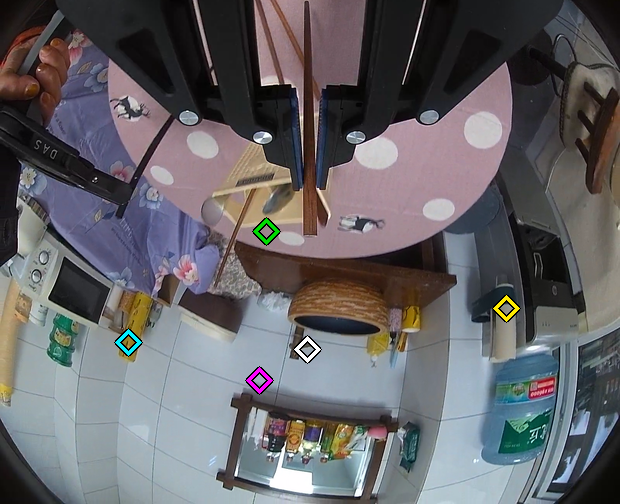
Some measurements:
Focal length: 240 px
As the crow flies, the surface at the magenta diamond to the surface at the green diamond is 76 cm.
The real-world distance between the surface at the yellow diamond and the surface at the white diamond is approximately 86 cm.
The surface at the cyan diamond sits 82 cm from the camera.
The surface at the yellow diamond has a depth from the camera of 50 cm.
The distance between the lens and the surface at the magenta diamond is 97 cm.
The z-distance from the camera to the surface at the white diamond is 105 cm.
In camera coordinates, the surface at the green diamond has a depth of 63 cm.
